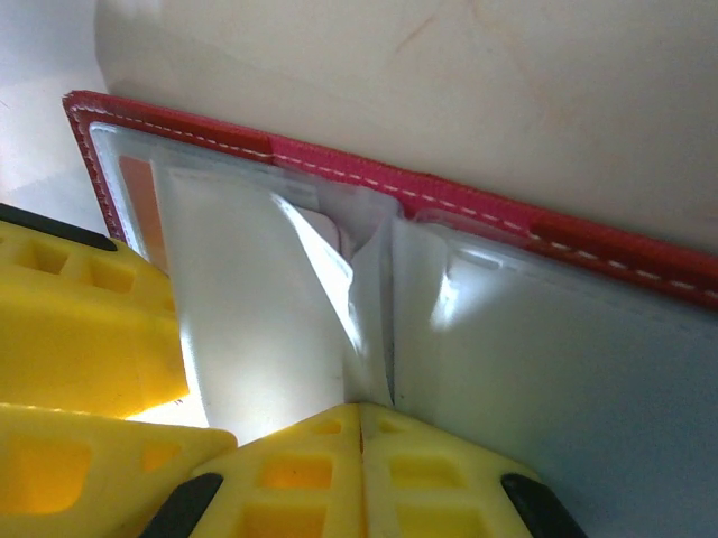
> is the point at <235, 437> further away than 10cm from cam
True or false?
false
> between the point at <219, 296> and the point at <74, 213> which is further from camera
point at <74, 213>
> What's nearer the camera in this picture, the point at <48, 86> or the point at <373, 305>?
point at <373, 305>
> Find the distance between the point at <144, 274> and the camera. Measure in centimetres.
9.7
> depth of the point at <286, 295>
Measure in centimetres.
8.5
